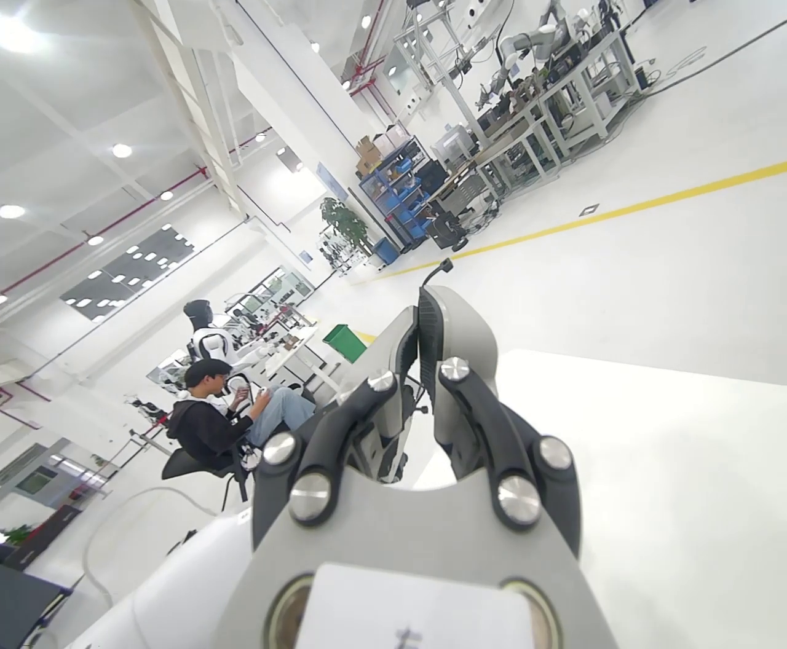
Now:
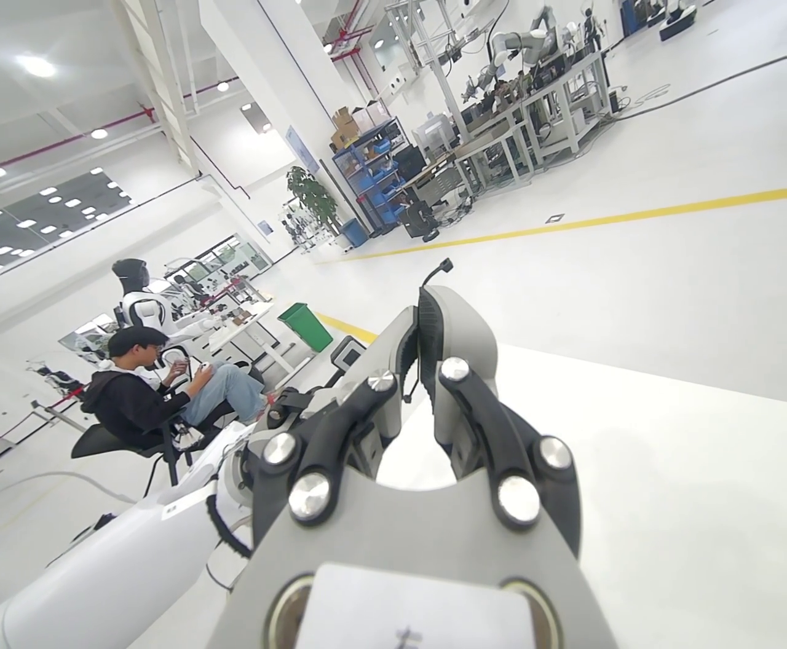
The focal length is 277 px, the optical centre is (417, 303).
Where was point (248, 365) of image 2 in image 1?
[300, 387]
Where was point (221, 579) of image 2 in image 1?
hidden
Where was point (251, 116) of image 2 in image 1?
[285, 159]
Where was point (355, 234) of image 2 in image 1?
[386, 252]
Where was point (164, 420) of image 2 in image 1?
[233, 443]
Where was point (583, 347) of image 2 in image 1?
[636, 345]
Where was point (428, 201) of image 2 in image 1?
[454, 211]
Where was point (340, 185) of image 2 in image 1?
[368, 208]
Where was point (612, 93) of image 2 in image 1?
[639, 69]
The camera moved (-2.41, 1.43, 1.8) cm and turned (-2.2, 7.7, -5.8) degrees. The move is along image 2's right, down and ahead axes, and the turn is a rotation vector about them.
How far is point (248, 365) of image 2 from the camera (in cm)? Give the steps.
Match in image 1: (300, 387)
Lens distortion: small
With the camera's turn undone = (300, 387) rotated by (2.2, -7.7, 5.8) degrees = (247, 366)
Disparity in x = 247 - 248 = -1 px, too small to triangulate
Depth by eye ≈ 256.7 cm
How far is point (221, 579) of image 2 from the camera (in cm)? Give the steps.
Match in image 1: hidden, so can't triangulate
Depth by eye ≈ 119.9 cm
